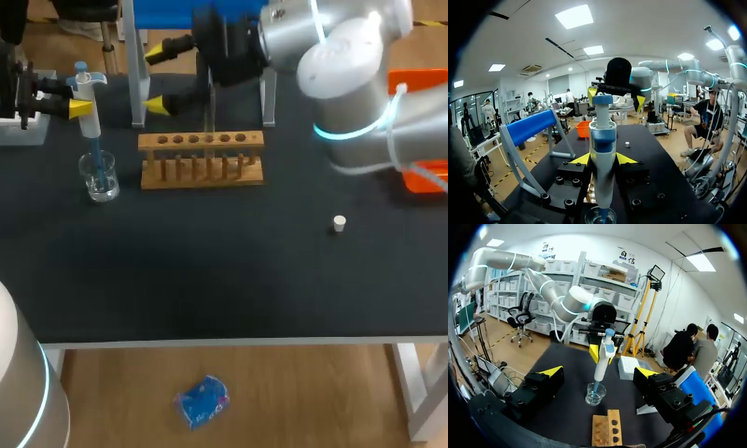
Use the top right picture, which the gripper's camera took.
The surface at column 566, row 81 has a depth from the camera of 18 ft.
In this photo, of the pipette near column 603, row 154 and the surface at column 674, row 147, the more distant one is the surface at column 674, row 147.
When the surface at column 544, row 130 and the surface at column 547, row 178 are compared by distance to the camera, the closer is the surface at column 547, row 178.
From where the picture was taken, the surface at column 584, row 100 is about 15 ft away.
